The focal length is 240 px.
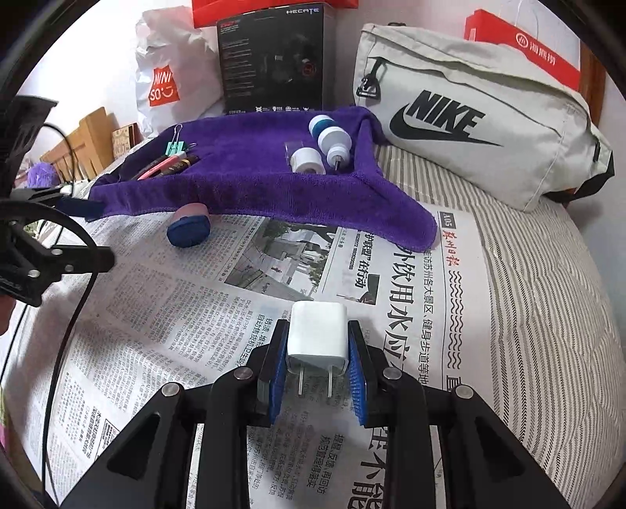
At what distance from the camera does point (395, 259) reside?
0.520 feet

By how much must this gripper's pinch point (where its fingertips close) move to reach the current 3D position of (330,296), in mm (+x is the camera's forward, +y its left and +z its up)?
(12, -6, 18)

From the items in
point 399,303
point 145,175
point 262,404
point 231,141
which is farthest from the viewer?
point 231,141

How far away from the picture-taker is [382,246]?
6.55 inches

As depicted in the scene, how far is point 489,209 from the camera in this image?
0.210 meters

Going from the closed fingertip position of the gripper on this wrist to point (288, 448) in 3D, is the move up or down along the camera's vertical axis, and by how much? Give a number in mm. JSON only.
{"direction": "down", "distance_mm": 43}

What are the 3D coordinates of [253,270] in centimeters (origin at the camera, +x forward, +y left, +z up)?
(15.6, 4.3, -0.3)

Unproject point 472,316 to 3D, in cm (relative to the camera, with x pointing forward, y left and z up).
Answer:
(12.5, -9.6, -3.1)

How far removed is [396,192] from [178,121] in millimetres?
477

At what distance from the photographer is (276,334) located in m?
0.104

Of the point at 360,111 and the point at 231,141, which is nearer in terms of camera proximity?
the point at 360,111

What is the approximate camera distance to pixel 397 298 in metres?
0.139

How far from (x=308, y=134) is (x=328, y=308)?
0.278 m

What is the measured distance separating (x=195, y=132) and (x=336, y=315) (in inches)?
15.11

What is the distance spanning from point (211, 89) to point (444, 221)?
487mm

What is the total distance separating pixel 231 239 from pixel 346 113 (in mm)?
246

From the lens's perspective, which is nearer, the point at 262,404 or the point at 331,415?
the point at 262,404

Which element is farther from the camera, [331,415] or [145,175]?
[145,175]

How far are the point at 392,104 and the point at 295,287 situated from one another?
0.266 metres

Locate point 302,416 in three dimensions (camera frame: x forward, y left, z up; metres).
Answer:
(0.093, 0.007, -0.067)

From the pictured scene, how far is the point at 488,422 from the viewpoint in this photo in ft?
0.159

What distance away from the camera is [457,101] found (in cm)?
19.2

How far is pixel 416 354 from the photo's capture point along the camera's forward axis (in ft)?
0.377

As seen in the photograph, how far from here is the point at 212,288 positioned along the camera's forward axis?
14.5 cm

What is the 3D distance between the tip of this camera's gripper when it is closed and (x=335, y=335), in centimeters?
3.0

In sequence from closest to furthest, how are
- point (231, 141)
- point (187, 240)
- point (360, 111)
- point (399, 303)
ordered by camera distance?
point (399, 303)
point (187, 240)
point (360, 111)
point (231, 141)

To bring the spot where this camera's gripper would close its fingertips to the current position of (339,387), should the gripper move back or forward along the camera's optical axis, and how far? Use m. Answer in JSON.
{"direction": "back", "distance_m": 0.026}
